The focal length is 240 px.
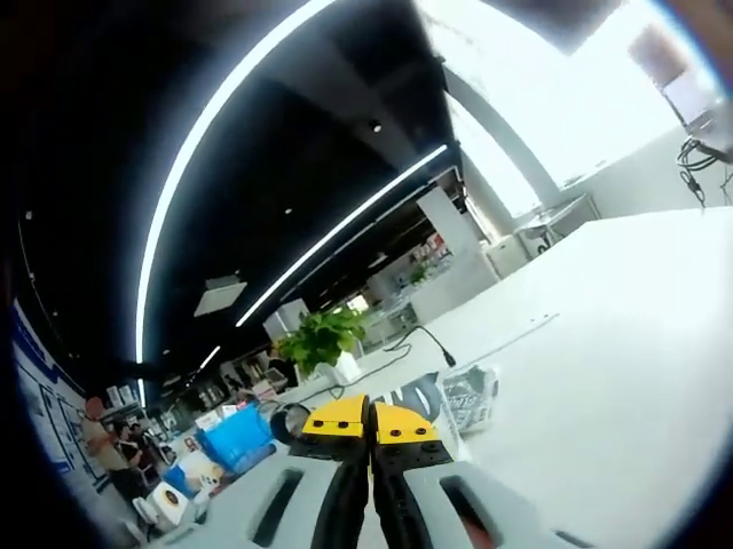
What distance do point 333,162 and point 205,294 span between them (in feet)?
9.228

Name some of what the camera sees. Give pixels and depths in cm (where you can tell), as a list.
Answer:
- flat packet (470, 395): 32.4 cm
- sheet packet (425, 397)
- potted plant (321, 337): 85.1 cm
- table (607, 343)

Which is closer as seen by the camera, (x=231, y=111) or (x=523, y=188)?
(x=231, y=111)

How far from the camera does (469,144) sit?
10.585ft

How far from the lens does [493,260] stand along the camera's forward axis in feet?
8.871

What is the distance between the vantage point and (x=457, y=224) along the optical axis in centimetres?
515.9

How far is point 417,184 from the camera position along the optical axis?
4.684 metres

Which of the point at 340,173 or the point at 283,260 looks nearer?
the point at 340,173

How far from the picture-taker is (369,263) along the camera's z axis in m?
6.072

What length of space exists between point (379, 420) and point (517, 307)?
1.937 ft

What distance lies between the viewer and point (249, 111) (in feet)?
4.639

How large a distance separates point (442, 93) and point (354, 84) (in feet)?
4.185

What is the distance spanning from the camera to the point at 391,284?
5856 millimetres

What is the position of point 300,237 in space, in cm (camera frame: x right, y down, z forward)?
(-135.3, -74.4, 384.2)

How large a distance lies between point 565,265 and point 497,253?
2281 mm

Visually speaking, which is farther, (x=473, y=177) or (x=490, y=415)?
(x=473, y=177)

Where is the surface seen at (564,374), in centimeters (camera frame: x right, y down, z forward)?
(23.3, 11.9, 22.9)

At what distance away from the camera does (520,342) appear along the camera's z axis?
1.278ft
